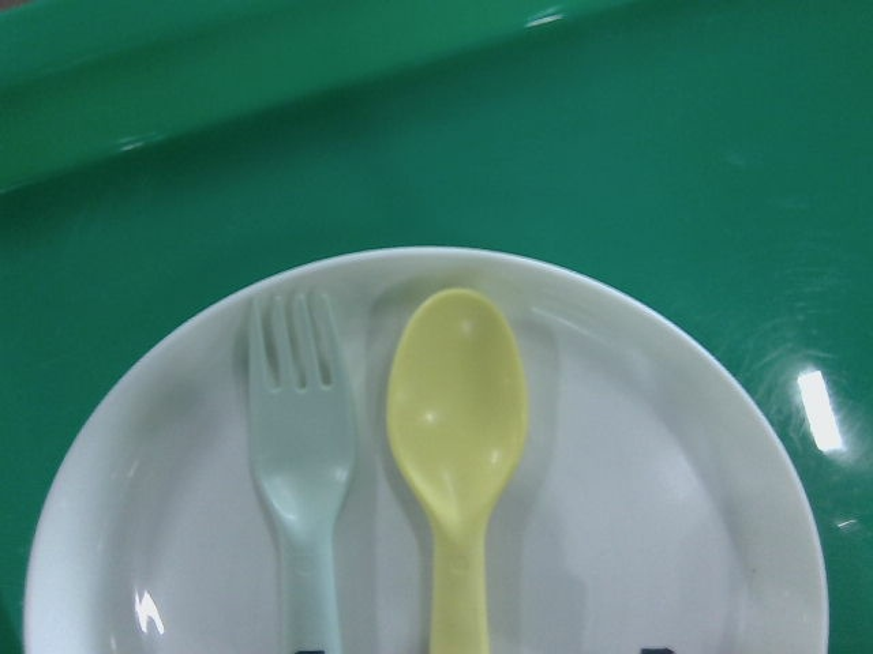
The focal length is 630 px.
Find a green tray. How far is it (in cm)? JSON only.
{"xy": [615, 164], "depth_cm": 16.4}
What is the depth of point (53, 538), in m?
0.152
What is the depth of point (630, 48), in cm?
16.2
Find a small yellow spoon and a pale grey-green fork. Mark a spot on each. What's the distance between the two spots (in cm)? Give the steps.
Small yellow spoon: pixel (459, 408), depth ≈ 15.3 cm
Pale grey-green fork: pixel (304, 435), depth ≈ 15.6 cm
Difference across the image ≈ 3.9 cm
Depth difference = 15.6 - 15.3 = 0.3 cm
Distance = sqrt(difference across the image^2 + depth difference^2) = sqrt(3.9^2 + 0.3^2) = 3.9 cm
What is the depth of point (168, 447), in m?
0.158
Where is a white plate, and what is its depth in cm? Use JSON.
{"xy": [643, 476], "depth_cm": 15.9}
